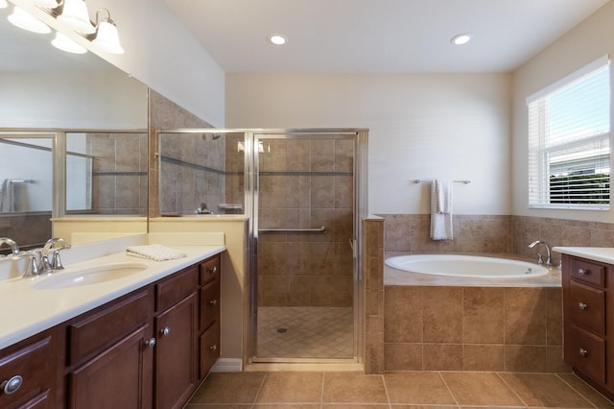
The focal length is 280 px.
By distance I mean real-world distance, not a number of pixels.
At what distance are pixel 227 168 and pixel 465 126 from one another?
8.49ft

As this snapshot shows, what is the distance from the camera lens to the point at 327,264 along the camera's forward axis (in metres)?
2.48

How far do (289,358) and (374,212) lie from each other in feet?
5.71

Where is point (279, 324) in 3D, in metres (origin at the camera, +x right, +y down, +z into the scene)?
(-0.25, 1.07, 2.47)

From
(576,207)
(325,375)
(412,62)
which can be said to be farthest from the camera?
(412,62)

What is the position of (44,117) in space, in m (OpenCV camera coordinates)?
(-1.14, -0.38, 1.20)

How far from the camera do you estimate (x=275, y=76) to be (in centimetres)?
309

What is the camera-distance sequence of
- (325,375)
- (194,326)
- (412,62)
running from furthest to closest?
1. (412,62)
2. (325,375)
3. (194,326)

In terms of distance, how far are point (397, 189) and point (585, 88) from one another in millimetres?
1682

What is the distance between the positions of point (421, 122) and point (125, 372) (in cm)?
320

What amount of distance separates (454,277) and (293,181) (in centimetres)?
150

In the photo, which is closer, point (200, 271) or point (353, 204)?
point (200, 271)

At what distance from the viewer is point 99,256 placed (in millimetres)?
1511

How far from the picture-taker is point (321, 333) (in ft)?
7.73

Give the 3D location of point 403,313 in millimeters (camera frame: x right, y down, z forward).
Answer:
(671, 758, 1917)

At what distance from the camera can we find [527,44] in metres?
2.50

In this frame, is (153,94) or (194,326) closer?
(194,326)

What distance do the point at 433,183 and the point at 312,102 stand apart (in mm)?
1600

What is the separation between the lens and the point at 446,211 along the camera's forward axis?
2.94m

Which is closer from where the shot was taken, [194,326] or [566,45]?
[194,326]

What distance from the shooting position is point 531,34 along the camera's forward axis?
7.68ft

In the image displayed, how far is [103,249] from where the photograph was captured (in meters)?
1.54

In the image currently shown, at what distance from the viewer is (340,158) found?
7.19 feet
